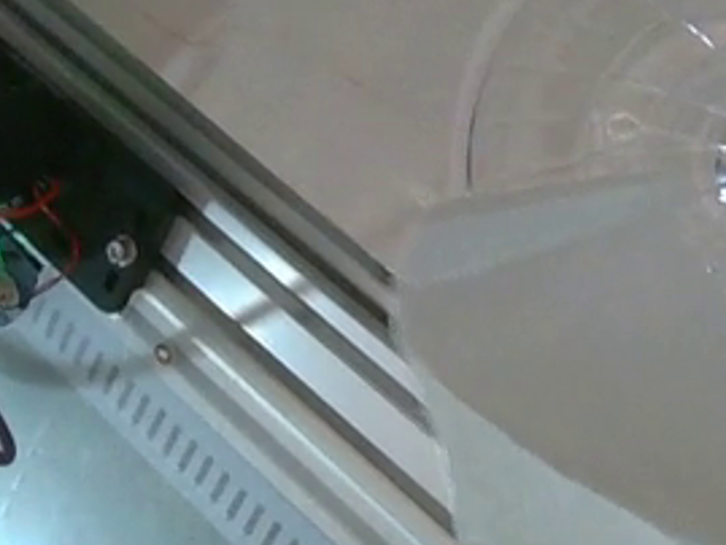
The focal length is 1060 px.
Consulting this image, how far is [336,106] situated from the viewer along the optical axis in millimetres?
427

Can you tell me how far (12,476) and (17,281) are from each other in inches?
4.31

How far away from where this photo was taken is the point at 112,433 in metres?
0.519

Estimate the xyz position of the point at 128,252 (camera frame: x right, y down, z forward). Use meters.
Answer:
(-0.104, -0.009, 0.483)

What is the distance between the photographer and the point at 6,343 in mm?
552

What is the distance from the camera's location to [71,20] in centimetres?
49.8

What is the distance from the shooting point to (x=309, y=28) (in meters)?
0.428

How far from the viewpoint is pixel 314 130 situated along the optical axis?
0.433 m

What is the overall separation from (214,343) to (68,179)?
103 mm

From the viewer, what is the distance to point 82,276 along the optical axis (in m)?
0.501

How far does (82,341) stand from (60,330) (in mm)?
15

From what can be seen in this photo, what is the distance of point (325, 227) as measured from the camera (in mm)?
438

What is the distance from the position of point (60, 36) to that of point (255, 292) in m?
0.158

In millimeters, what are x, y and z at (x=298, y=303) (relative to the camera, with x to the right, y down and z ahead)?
(-26, 13, 450)

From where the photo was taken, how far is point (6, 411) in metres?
0.557

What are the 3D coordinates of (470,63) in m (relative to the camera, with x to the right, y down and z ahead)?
(0.041, -0.078, 0.392)
